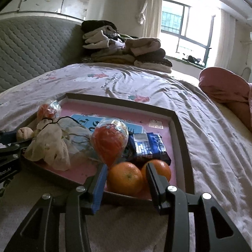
Depth of the spot at pixel (168,106) from the viewer? -> Roughly 14.4 inches from the viewpoint.
So how far away from us is the orange at (125,178) in this picture? -> The camera is 4.2 inches from the orange at (125,178).
Roughly how far is the orange at (125,178) from the blue packet at (148,147) in the actual scene? -> My estimate is 2.6 inches.
what's the gap in depth from the blue packet at (148,147) to the spot at pixel (192,69) -> The spot at pixel (192,69) is 82.2 inches farther back.
Under 8 inches from the camera, the spot at pixel (53,150)? -> Yep.
Measure the straight-line distance from the spot at pixel (70,129) to the spot at pixel (53,150). -> Approximately 1.8 inches.
From where this photo was taken, how far away is the spot at pixel (70,129)? -> Around 6.2 inches.
The spot at pixel (147,151) is how far from the camera? -> About 6.1 inches from the camera.
